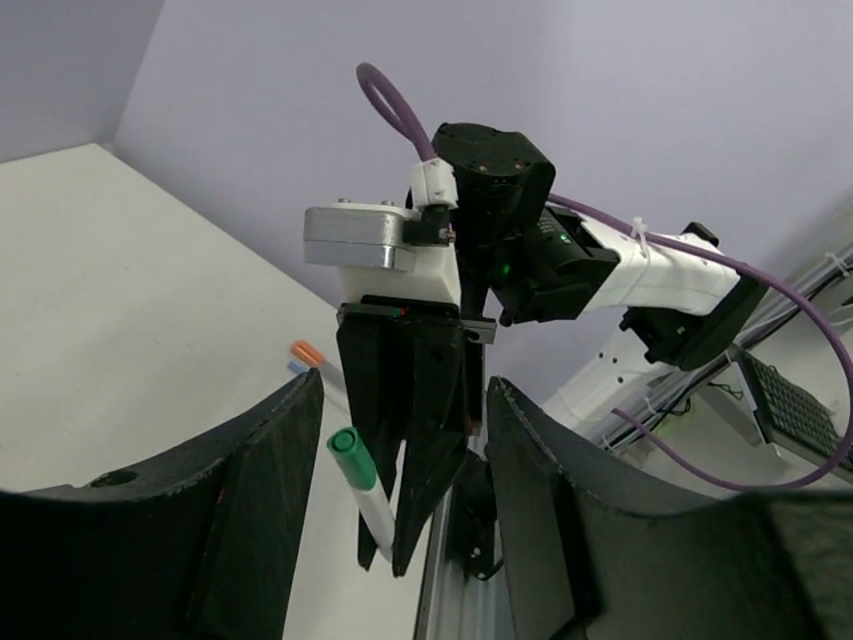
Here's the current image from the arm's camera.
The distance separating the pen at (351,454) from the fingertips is 54 mm.
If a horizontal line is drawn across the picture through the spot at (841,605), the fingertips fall above it.
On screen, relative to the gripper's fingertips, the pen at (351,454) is lower.
